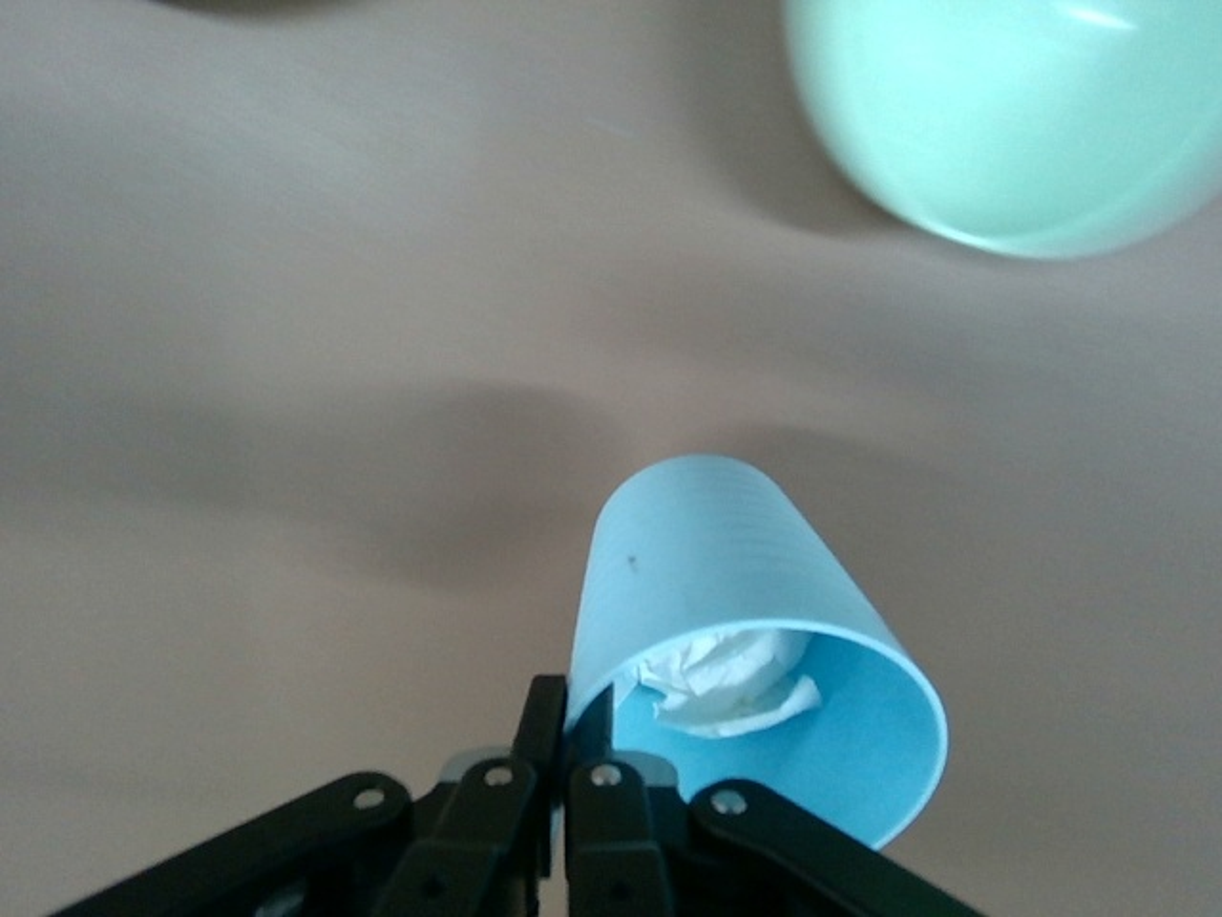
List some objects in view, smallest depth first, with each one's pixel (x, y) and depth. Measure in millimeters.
1. crumpled white tissue: [722, 682]; 182 mm
2. mint green bowl: [1033, 128]; 236 mm

